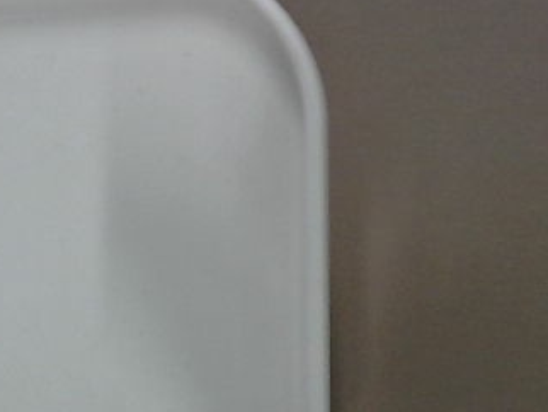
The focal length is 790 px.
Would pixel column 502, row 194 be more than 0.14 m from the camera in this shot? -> Yes.
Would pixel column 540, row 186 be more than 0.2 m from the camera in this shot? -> Yes.
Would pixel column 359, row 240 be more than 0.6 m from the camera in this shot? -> No.
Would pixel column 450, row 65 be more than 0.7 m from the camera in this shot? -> No.
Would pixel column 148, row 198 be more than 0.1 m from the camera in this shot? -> Yes.
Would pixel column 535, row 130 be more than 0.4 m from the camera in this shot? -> No.
